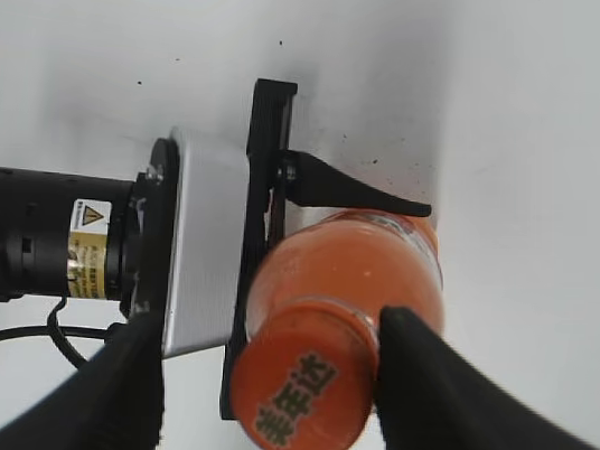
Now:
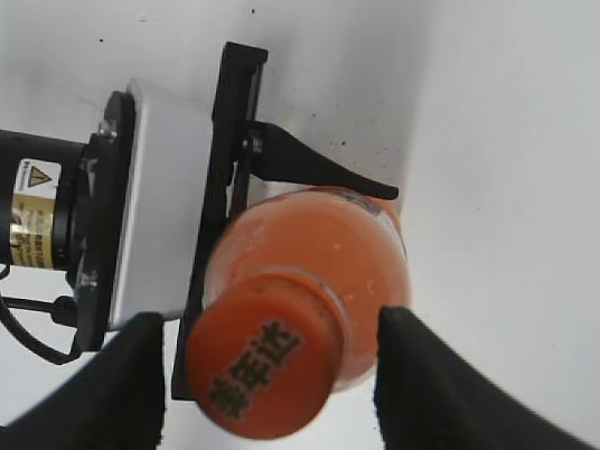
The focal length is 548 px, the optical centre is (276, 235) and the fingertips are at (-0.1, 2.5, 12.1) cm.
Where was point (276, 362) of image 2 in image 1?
[315, 392]
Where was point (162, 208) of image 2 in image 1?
[207, 243]
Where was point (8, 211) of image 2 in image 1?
[65, 248]
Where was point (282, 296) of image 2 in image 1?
[317, 328]
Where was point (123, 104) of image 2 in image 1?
[168, 150]
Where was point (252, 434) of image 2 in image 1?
out of view
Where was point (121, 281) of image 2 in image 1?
[172, 312]
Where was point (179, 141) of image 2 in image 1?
[220, 180]
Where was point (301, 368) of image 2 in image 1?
[342, 396]
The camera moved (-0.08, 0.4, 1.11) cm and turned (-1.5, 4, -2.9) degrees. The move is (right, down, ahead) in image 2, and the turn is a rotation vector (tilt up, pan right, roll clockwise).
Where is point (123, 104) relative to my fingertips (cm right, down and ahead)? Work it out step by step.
In image 1: (168, 150)
Lens distortion: small
With the camera's turn undone = (168, 150) rotated by (1.5, -4, 2.9) degrees = (132, 127)
Parallax in y = 127 − 104 = 23 px
Pixels from centre = 127 − 235 = -108 px
Depth = (focal length × move down − pixels from centre × move ahead) / parallax = (548 × 0.4 − (-108) × 1.11) / 23 = (219.2 − (-119.88)) / 23 = 339.08 / 23 = 14.7 cm
Right of the camera = (x − centre x) × depth / focal length = (123 − 276) × 14.7 / 548 = -4.1 cm
Down from the camera = (y − centre y) × depth / focal length = (104 − 235) × 14.7 / 548 = -3.5 cm
Offset = (right, down, depth) − fingertips = (-4.1, -3.5, 14.7) − (-0.1, 2.5, 12.1) = (-4.0, -6.0, 2.6) cm
Would the fingertips close on that exact spot? no
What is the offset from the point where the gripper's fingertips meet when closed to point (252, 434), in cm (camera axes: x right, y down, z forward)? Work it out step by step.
In image 1: out of view, so can't triangulate
Depth by eye ≈ 10.5 cm
Right of the camera = (x − centre x) × depth / focal length = (252 − 276) × 10.5 / 548 = -0.5 cm
Down from the camera = (y − centre y) × depth / focal length = (434 − 235) × 10.5 / 548 = 3.8 cm
Offset = (right, down, depth) − fingertips = (-0.5, 3.8, 10.5) − (-0.1, 2.5, 12.1) = (-0.4, 1.3, -1.6) cm
Would the fingertips close on that exact spot? yes
